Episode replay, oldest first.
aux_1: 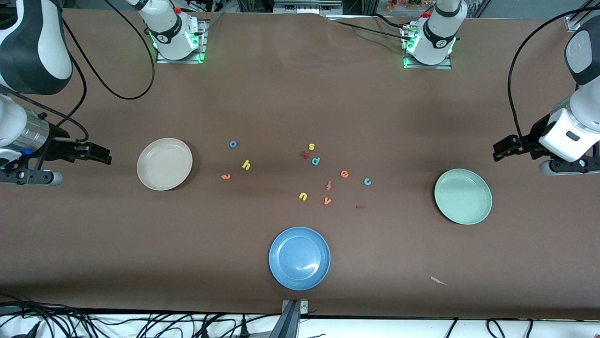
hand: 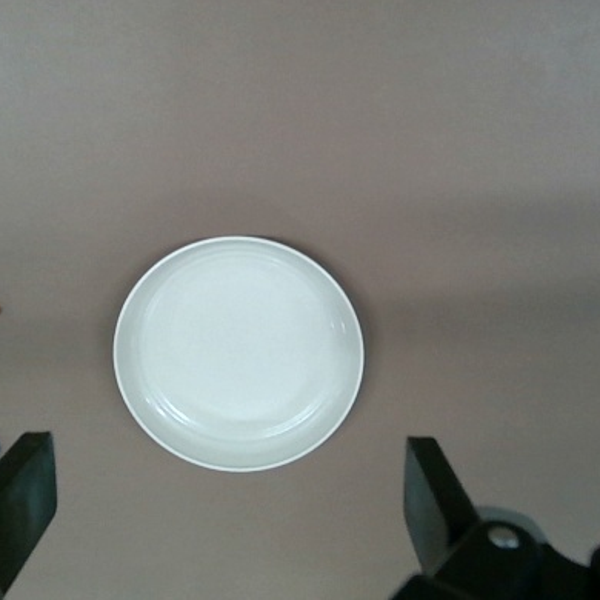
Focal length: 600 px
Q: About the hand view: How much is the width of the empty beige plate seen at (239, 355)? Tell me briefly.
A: The empty beige plate seen at (239, 355): about 20.0 centimeters.
